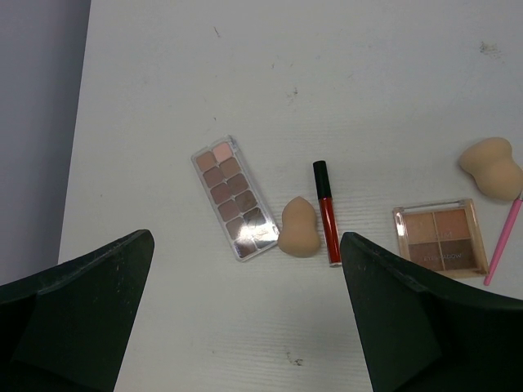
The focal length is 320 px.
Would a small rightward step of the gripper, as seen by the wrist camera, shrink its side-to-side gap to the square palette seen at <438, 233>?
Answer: Yes
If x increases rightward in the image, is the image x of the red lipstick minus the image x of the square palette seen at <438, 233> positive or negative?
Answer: Negative
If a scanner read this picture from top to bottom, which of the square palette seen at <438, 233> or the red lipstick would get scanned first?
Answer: The red lipstick
